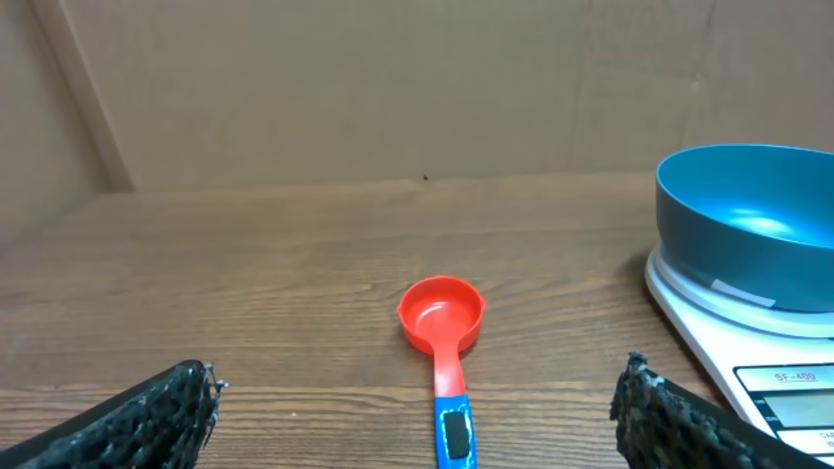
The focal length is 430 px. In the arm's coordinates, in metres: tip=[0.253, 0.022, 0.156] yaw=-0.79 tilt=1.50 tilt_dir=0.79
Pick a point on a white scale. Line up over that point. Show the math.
White scale: pixel (762, 349)
Where the gripper would land: below the picture
Offset right in the picture: about 0.217 m
Offset up in the picture: about 0.134 m
Picture right, in the arm's axes = (cos(yaw), sin(yaw)) = (cos(-0.79), sin(-0.79)) = (0.704, -0.710)
Picture up, in the arm's axes = (-sin(yaw), cos(yaw)) = (0.710, 0.704)
Move = offset right * picture right + offset up * picture up = 0.217 * (0.704, -0.710) + 0.134 * (0.710, 0.704) = (0.248, -0.060) m
Goal = tip + move = (0.253, 0.022) + (0.248, -0.060) = (0.501, -0.038) m
Distance to move = sqrt(0.248^2 + (-0.060)^2) = 0.255 m
Lined up before the move (within 0.02 m)? 0.255 >= 0.02, so no
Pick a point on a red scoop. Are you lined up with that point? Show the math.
Red scoop: pixel (441, 305)
Where the gripper would land: below the picture
Offset right in the picture: about 0.010 m
Offset up in the picture: about 0.205 m
Picture right, in the arm's axes = (cos(yaw), sin(yaw)) = (cos(-0.79), sin(-0.79)) = (0.704, -0.710)
Picture up, in the arm's axes = (-sin(yaw), cos(yaw)) = (0.710, 0.704)
Move = offset right * picture right + offset up * picture up = 0.010 * (0.704, -0.710) + 0.205 * (0.710, 0.704) = (0.153, 0.137) m
Goal = tip + move = (0.253, 0.022) + (0.153, 0.137) = (0.406, 0.159) m
Distance to move = sqrt(0.153^2 + 0.137^2) = 0.205 m
Lined up (within 0.02 m)? 0.205 >= 0.02, so no
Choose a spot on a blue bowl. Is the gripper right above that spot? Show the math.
Blue bowl: pixel (746, 194)
Where the gripper would land: below the picture
Offset right in the picture: about 0.284 m
Offset up in the picture: about 0.274 m
Picture right, in the arm's axes = (cos(yaw), sin(yaw)) = (cos(-0.79), sin(-0.79)) = (0.704, -0.710)
Picture up, in the arm's axes = (-sin(yaw), cos(yaw)) = (0.710, 0.704)
Move = offset right * picture right + offset up * picture up = 0.284 * (0.704, -0.710) + 0.274 * (0.710, 0.704) = (0.394, -0.009) m
Goal = tip + move = (0.253, 0.022) + (0.394, -0.009) = (0.647, 0.013) m
Distance to move = sqrt(0.394^2 + (-0.009)^2) = 0.394 m
Lined up (within 0.02 m)? 0.394 >= 0.02, so no
